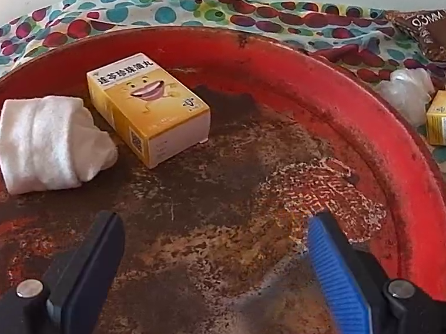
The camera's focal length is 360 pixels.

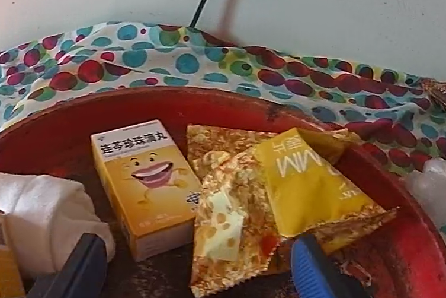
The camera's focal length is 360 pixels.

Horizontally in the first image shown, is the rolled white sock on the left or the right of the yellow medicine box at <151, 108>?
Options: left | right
left
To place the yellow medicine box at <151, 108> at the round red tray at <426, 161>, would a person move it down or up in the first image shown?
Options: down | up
down
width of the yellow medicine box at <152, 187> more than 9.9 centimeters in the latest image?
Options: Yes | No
No
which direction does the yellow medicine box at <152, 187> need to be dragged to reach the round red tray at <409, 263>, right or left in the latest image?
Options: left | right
right
